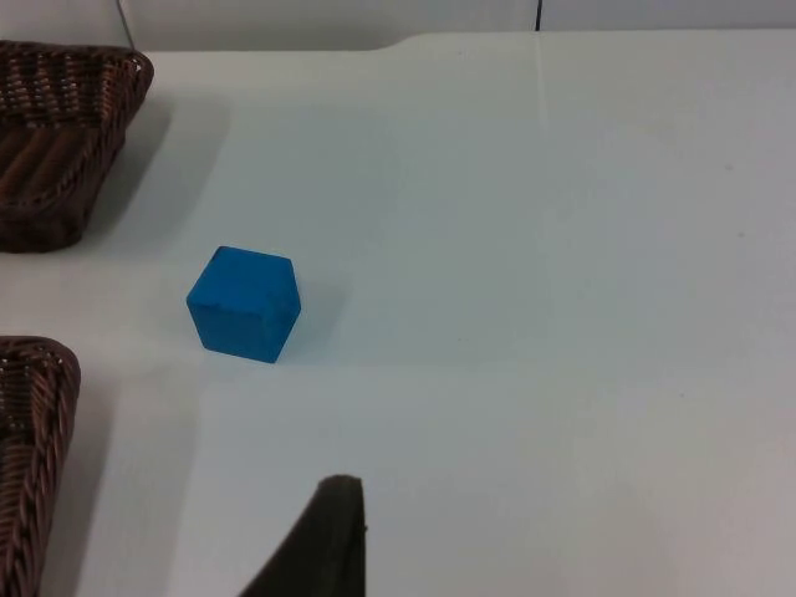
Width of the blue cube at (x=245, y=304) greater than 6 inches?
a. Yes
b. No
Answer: b.
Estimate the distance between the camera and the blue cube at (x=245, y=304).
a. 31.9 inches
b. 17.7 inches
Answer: b.
